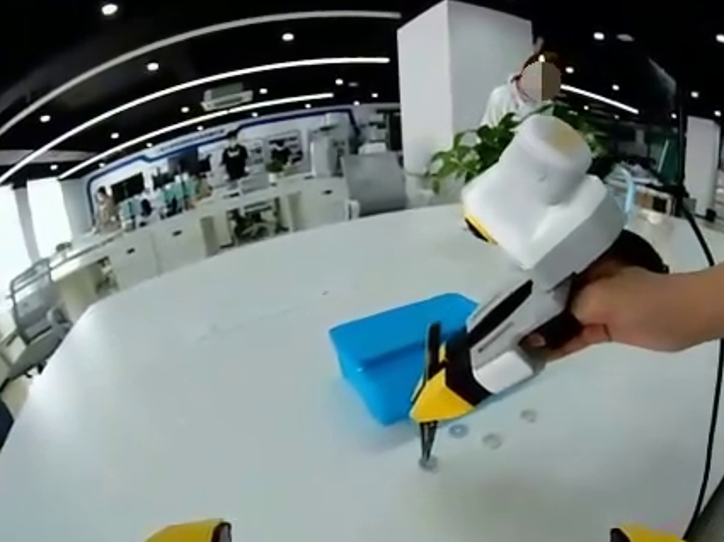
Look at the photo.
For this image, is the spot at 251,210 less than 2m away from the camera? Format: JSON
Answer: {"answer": false}
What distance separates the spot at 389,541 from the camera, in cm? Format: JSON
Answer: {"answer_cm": 19.6}
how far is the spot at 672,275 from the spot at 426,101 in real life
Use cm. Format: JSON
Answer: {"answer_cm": 316.8}
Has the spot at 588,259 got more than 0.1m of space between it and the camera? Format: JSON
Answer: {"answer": true}
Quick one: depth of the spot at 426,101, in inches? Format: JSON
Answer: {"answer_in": 114.8}
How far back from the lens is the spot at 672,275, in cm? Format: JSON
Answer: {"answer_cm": 15.4}
